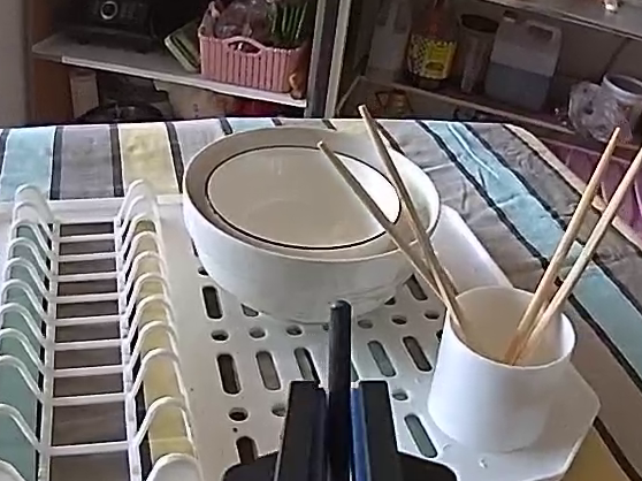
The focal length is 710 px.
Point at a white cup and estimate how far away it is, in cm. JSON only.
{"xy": [488, 402], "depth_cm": 33.5}
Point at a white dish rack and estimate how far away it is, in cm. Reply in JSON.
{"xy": [73, 387], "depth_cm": 35.5}
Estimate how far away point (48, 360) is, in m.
0.365
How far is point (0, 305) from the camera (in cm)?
38.5
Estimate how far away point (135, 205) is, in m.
0.493
